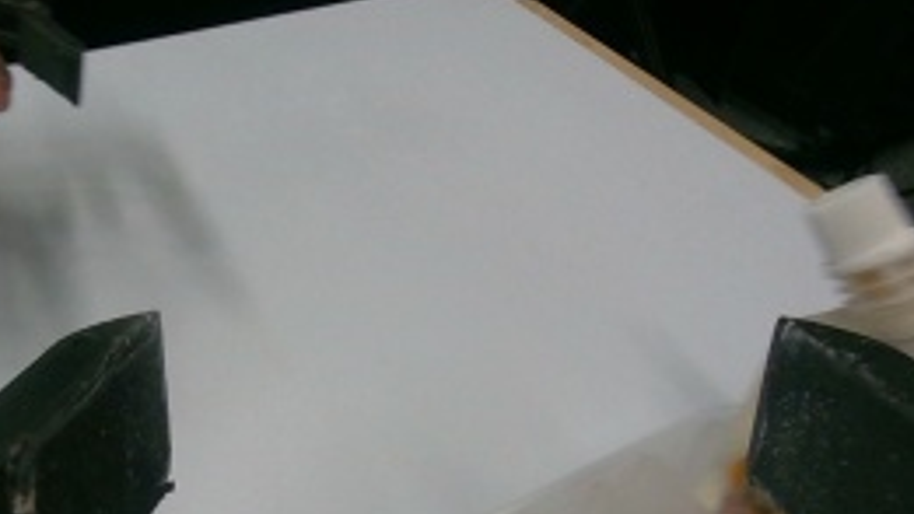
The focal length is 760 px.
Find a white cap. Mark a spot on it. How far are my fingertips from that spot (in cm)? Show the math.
Where the fingertips would meet: at (444, 368), depth ≈ 11.2 cm
White cap: at (866, 229), depth ≈ 16.6 cm
Ahead = object depth - fingertip depth = 16.6 - 11.2 = 5.4 cm
Right of the fingertips ≈ 9.7 cm
Down from the fingertips ≈ -2.7 cm
Distance = √(ahead² + right² + down²) = √(5.4² + 9.7² + (-2.7)²) = 11.4 cm
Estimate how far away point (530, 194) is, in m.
0.450
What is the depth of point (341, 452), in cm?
32.0
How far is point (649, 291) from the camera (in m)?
0.392
